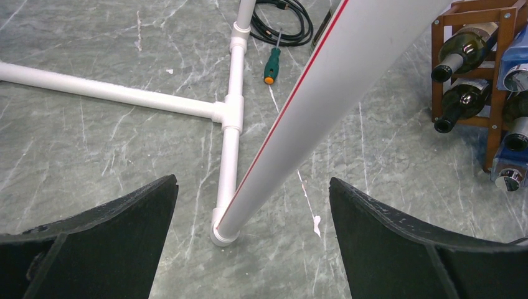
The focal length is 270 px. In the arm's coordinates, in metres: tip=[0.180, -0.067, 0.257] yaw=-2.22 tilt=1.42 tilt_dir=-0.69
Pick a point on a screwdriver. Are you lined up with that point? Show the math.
Screwdriver: pixel (272, 65)
Spot straight below the gripper: (204, 253)
Gap right in the image ~ 0.084 m
Gap up in the image ~ 0.344 m
Image right, in the arm's axes = (cos(yaw), sin(yaw)) = (cos(-2.22), sin(-2.22)) = (-0.605, -0.797)
Image up, in the arm's axes = (-sin(yaw), cos(yaw)) = (0.797, -0.605)
Move = gap right * image right + gap up * image up = 0.084 * (-0.605, -0.797) + 0.344 * (0.797, -0.605) = (0.223, -0.275) m
New position = tip + move = (0.180, -0.067) + (0.223, -0.275) = (0.403, -0.342) m
Distance to move = sqrt(0.223**2 + (-0.275)**2) = 0.354 m
Lined up (within 0.02 m)? 0.354 >= 0.02, so no
